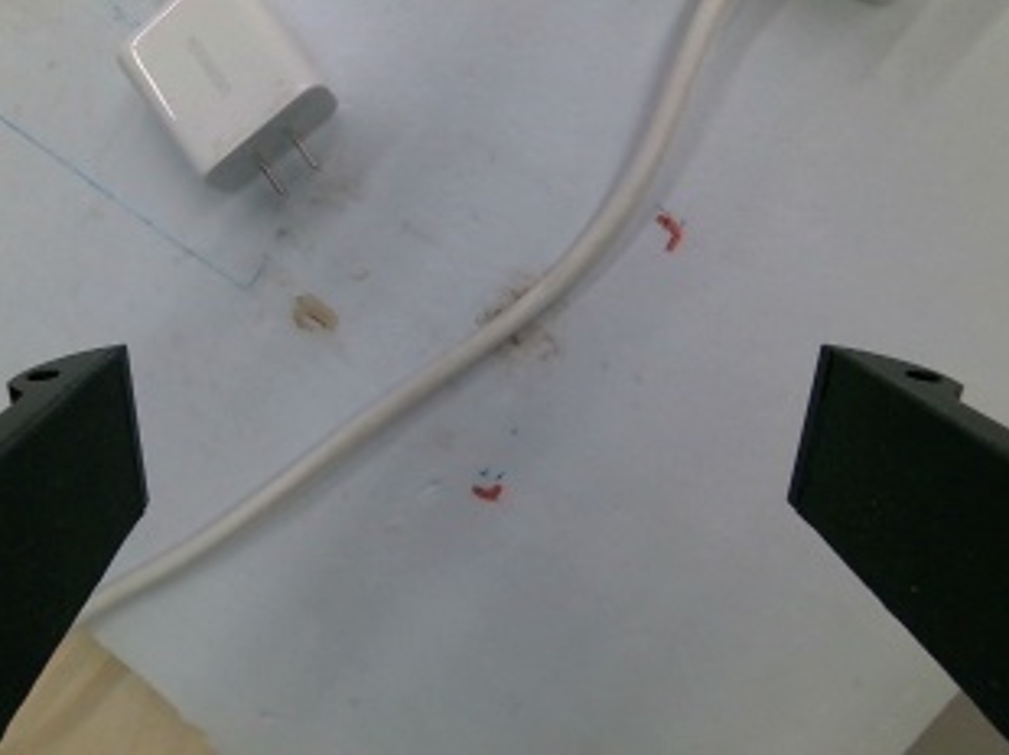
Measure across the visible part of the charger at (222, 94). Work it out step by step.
Physical size ~ 4.4 cm
Edge pixels: (172, 131), (293, 44)
Size in pixels = sqrt((293 - 172)**2 + (131 - 44)**2) = 149 px
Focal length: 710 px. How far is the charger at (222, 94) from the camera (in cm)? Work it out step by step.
Distance = focal length * physical size / size in pixels = 710 * 4.4 / 149 = 21.0 cm
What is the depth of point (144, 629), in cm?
24.7
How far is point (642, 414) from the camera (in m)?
0.216
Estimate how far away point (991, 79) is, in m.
0.196
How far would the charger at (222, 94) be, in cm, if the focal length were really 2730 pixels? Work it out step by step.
Distance = focal length * physical size / size in pixels = 2730 * 4.4 / 149 = 80.6 cm
